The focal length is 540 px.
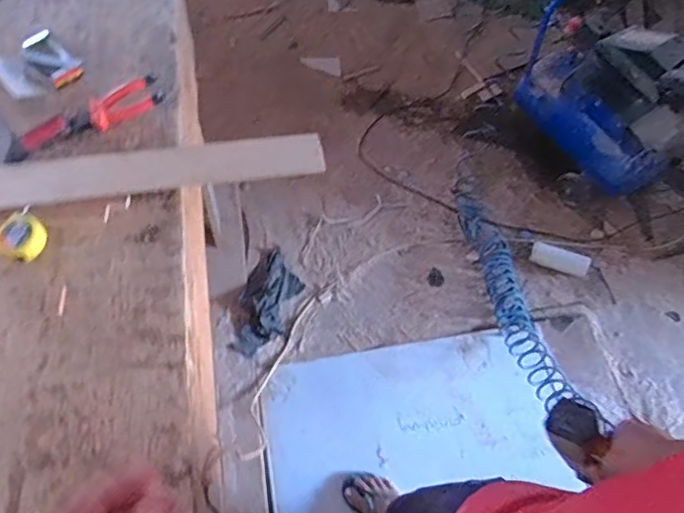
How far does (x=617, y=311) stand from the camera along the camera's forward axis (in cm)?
156.7

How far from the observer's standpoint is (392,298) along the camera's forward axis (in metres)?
1.610

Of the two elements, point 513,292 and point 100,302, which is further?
point 513,292

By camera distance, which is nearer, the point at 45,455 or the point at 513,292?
the point at 45,455

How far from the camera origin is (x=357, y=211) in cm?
173.7

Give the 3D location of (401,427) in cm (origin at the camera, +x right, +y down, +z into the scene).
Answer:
(15.1, 43.8, 143.1)

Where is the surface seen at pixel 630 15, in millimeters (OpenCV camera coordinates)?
(1114, -939, 2199)

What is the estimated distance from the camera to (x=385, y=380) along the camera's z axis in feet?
4.792

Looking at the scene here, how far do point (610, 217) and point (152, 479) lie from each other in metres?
1.553

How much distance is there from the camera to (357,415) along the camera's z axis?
143.3cm

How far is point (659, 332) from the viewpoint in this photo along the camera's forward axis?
154.7cm

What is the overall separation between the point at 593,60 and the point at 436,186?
553 mm

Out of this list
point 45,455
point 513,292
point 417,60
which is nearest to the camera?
point 45,455

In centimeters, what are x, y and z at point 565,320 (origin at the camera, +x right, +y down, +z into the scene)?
(60.8, 17.3, 156.0)

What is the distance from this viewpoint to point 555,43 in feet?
5.467

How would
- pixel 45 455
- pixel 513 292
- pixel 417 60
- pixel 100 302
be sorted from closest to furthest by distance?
pixel 45 455
pixel 100 302
pixel 513 292
pixel 417 60

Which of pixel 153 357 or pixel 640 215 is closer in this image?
pixel 153 357

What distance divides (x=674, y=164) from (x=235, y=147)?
1.435 metres

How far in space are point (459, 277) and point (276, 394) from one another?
0.632 metres

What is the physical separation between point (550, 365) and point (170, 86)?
110.5 centimetres

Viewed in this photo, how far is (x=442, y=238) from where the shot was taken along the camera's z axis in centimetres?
169.5

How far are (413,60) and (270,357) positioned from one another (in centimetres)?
118.0

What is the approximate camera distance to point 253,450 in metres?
1.373
